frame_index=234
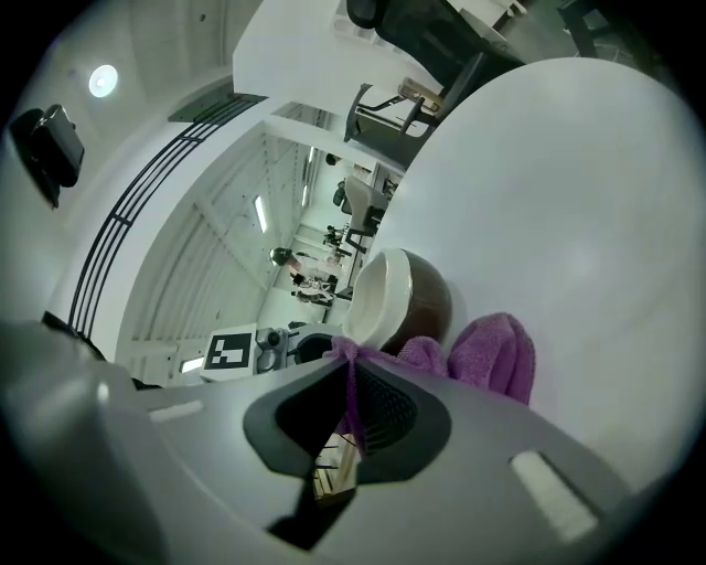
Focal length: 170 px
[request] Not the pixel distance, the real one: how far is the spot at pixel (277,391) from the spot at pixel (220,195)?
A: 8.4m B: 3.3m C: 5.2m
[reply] B
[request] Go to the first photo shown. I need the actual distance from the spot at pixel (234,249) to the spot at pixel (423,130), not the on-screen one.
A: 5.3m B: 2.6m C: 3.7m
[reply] C
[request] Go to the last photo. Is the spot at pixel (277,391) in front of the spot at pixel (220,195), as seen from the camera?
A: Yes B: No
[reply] A
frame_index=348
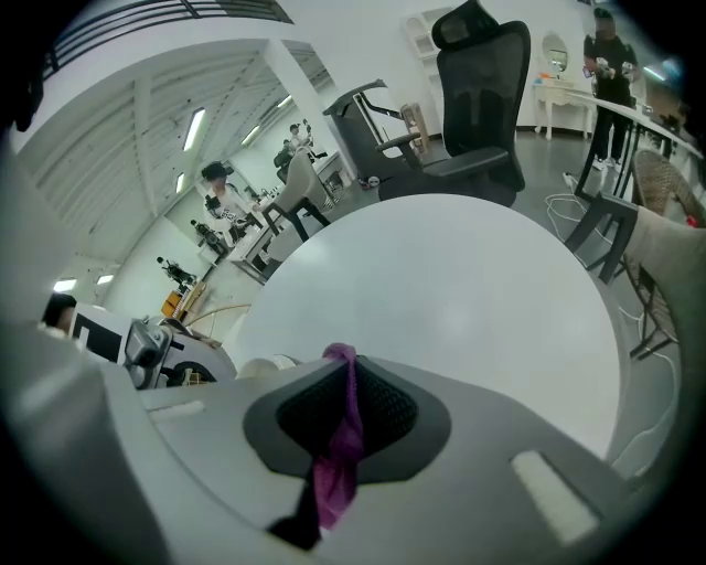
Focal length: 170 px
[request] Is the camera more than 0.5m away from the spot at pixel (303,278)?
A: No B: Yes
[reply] A
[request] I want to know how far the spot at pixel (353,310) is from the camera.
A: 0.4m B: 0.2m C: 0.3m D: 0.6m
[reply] B
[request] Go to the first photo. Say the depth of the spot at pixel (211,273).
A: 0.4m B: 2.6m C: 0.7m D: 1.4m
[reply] B
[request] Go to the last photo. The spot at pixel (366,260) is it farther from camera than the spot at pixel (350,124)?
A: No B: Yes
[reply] A
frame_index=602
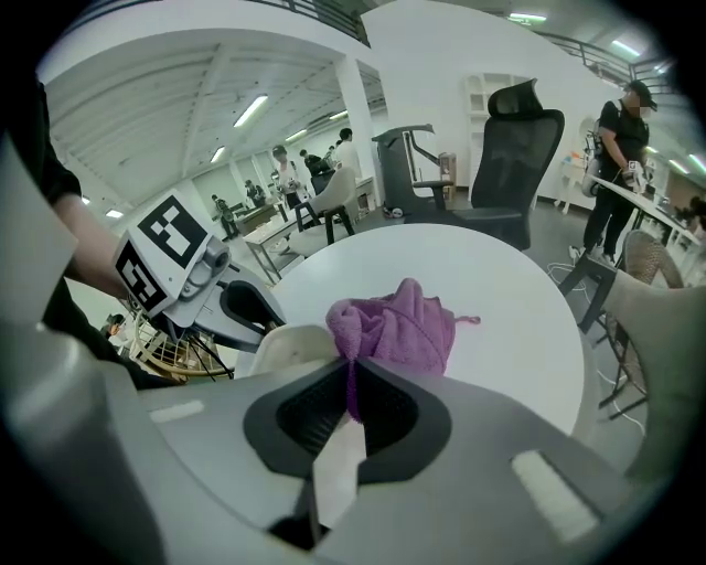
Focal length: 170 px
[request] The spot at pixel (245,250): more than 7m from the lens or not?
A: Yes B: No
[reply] B
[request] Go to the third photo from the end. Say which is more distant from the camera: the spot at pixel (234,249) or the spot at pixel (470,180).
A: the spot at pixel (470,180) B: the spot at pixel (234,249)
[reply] B
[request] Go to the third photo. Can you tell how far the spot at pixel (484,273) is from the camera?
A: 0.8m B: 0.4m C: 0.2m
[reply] C
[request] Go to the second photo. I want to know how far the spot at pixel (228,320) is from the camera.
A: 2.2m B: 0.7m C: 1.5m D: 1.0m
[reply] A
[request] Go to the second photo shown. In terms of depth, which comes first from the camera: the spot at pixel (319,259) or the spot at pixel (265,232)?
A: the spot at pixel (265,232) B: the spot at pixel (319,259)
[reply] B
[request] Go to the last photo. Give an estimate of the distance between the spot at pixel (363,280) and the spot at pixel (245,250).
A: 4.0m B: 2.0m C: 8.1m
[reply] A
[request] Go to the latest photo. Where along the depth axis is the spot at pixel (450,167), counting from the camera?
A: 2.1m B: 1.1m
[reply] A
